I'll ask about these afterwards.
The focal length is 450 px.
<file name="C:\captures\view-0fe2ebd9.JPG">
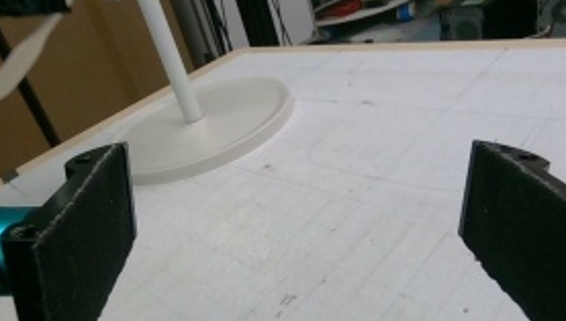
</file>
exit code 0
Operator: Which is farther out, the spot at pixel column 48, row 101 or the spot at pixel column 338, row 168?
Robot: the spot at pixel column 48, row 101
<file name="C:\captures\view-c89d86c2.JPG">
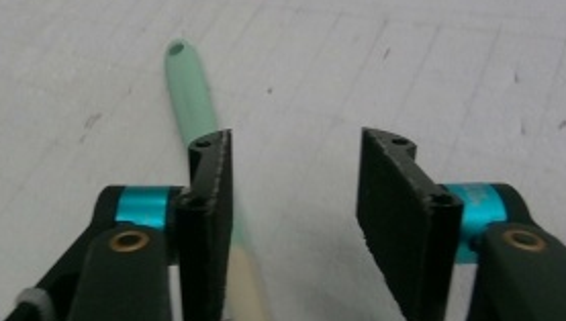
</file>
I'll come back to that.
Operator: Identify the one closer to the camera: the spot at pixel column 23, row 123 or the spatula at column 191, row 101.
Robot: the spatula at column 191, row 101
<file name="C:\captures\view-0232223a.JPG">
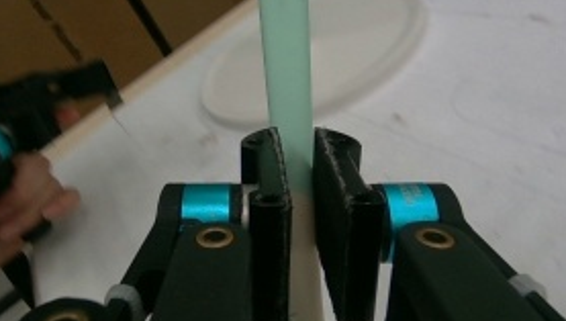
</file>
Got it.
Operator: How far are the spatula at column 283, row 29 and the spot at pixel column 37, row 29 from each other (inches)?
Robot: 74.2 inches
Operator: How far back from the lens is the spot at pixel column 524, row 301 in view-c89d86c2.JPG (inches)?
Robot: 2.3 inches
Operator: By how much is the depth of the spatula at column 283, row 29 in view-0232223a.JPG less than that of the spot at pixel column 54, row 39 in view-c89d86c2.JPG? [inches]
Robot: 5.3 inches
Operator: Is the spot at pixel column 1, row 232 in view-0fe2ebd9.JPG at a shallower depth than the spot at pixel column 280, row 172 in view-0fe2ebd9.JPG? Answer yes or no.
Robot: yes
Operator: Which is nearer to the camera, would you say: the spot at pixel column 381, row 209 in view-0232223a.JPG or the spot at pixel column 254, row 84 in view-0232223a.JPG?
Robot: the spot at pixel column 381, row 209 in view-0232223a.JPG
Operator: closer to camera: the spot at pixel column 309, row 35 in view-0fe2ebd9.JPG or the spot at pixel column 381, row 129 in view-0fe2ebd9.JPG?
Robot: the spot at pixel column 381, row 129 in view-0fe2ebd9.JPG
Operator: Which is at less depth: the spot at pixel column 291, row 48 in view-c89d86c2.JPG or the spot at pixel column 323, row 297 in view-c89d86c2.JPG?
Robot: the spot at pixel column 323, row 297 in view-c89d86c2.JPG
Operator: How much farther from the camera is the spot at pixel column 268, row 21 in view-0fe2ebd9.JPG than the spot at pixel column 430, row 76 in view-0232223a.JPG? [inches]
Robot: 48.4 inches
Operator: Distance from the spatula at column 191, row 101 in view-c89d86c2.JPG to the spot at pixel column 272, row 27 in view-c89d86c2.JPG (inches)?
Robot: 1.9 inches
